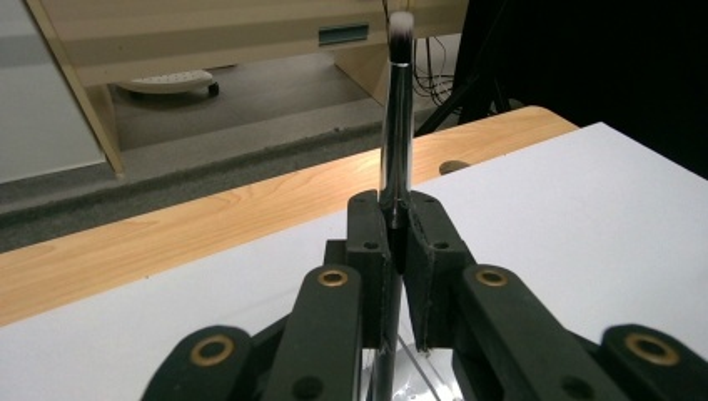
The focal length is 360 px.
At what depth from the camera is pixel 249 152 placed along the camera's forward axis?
4.687ft

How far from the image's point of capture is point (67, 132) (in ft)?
3.605

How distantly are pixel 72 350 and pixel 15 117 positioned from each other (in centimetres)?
112.8

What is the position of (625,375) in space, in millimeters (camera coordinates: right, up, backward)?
(39, -25, -52)

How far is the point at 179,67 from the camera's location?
3.877 feet

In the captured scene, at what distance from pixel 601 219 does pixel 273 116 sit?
1462 mm

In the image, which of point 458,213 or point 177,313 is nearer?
point 177,313

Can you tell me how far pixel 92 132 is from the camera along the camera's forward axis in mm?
1151

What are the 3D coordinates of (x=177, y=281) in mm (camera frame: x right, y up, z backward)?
(-140, -64, -286)

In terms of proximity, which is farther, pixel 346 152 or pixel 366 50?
pixel 366 50

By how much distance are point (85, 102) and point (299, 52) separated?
71.4 centimetres

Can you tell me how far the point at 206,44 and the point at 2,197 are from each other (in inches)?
32.52

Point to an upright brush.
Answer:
[396,126]

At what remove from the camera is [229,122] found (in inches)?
61.85

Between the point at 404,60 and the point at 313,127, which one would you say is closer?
the point at 404,60

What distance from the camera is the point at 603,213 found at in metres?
0.380

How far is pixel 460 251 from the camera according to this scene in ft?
0.254

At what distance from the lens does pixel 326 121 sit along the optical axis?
163.6 centimetres
